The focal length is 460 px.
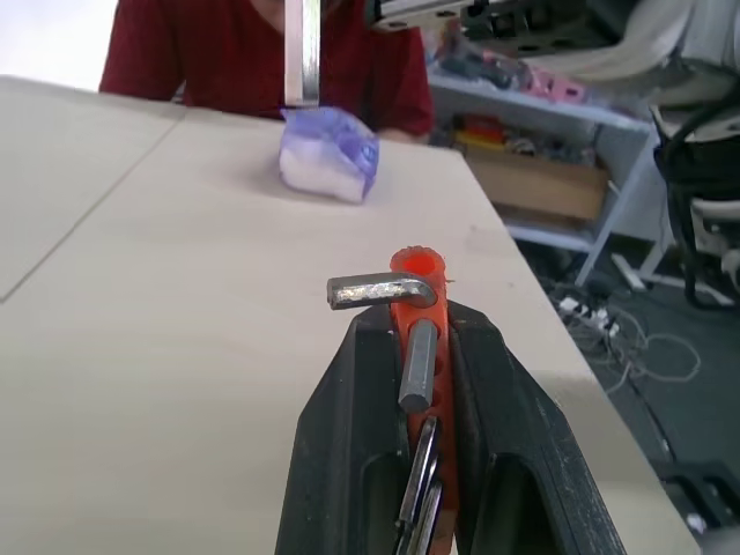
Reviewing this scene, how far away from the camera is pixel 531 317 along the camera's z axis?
1.223 ft

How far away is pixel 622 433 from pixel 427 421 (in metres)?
0.273

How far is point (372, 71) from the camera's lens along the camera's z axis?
813 mm

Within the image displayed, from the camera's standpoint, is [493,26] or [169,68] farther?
[169,68]

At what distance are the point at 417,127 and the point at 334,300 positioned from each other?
0.844m

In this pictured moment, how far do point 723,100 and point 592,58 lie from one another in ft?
0.287

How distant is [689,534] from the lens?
0.234m

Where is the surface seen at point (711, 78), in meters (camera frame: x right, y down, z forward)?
(0.150, -0.090, 0.198)

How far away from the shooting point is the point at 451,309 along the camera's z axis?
86 mm

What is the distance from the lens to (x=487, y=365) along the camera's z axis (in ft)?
0.229

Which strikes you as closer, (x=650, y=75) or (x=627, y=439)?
(x=650, y=75)

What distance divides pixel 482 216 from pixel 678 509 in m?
0.335

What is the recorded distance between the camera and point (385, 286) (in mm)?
76

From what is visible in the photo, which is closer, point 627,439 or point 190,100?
point 627,439

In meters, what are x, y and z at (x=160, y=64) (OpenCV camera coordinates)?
(-0.356, -0.369, 0.764)

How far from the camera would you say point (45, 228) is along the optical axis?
0.336 meters

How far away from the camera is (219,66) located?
2.511ft

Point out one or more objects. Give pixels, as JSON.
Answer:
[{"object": "holder", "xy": [414, 264]}]
